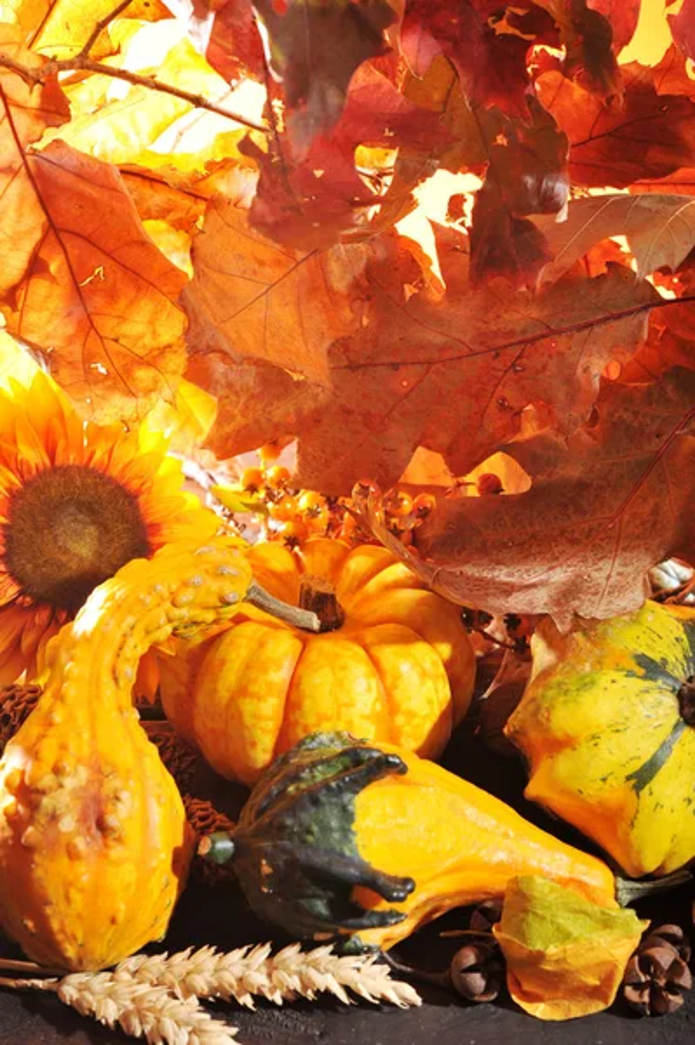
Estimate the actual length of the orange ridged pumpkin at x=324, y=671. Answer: 4.2 inches
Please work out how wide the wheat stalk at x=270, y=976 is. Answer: 0.6 inches
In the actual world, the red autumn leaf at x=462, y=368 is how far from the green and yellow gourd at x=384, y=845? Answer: 6.1 inches
